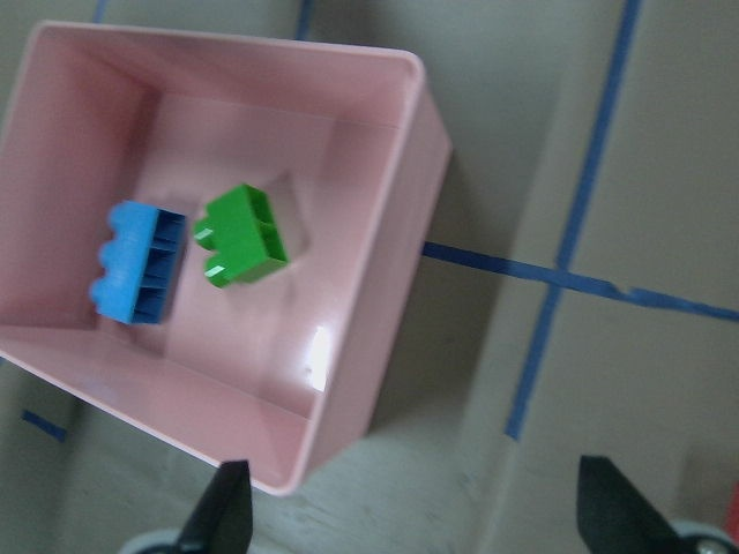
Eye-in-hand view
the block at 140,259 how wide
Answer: 6.2 cm
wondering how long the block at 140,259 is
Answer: 9.2 cm
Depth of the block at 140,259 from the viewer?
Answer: 42.2 cm
